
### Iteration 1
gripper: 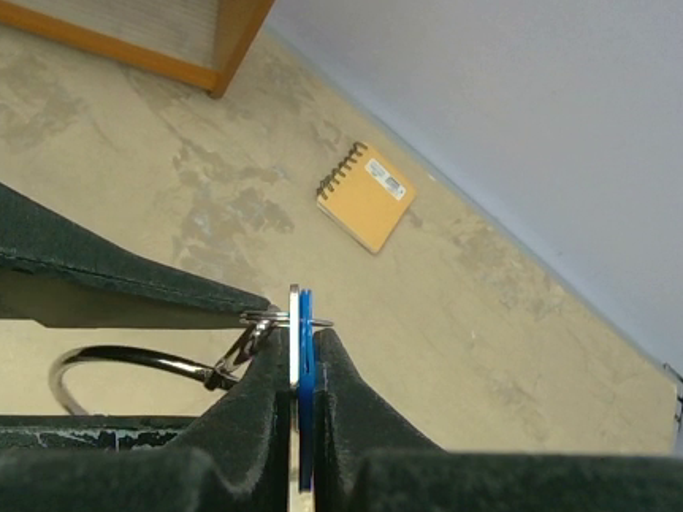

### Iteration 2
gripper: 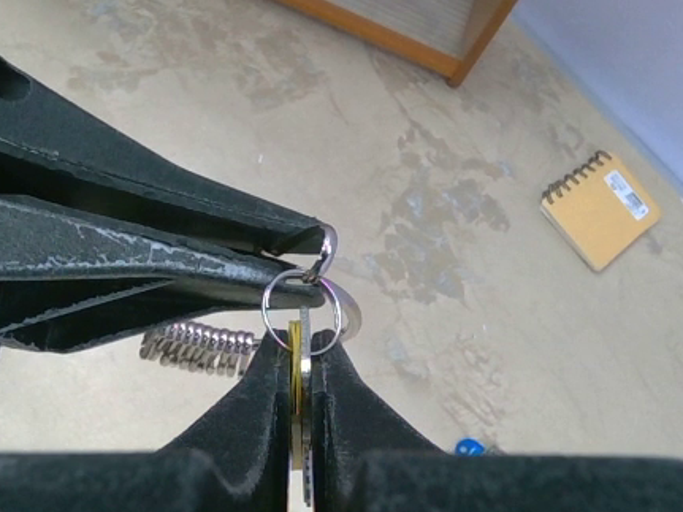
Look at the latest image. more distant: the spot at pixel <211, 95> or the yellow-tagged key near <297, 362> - the spot at pixel <211, 95>
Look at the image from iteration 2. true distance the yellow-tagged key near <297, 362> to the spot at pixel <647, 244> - 22 inches
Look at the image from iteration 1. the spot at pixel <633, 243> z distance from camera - 28 inches
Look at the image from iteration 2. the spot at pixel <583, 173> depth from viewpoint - 23 inches
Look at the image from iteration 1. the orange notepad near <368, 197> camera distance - 25 inches
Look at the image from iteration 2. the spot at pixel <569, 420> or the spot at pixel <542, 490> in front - the spot at pixel <542, 490>
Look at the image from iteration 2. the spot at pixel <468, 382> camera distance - 20 inches
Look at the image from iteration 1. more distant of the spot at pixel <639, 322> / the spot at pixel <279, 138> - the spot at pixel <639, 322>
